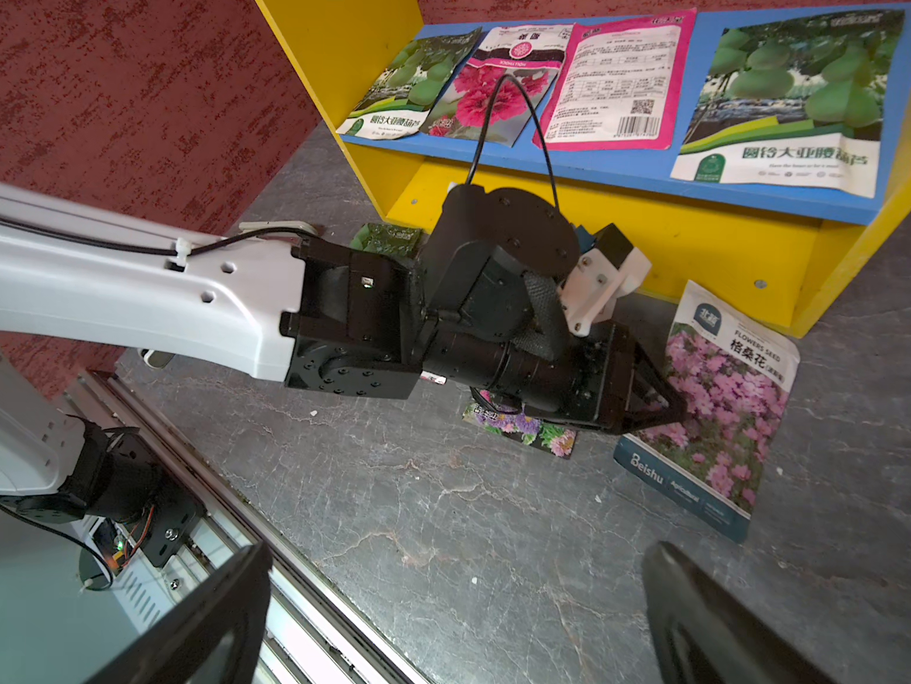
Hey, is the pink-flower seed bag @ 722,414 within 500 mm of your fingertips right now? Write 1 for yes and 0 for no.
1

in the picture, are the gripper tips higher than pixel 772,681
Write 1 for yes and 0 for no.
1

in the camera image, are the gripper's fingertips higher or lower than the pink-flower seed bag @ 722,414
lower

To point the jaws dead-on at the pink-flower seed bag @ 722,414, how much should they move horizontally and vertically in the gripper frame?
230 mm to the right and 111 mm down

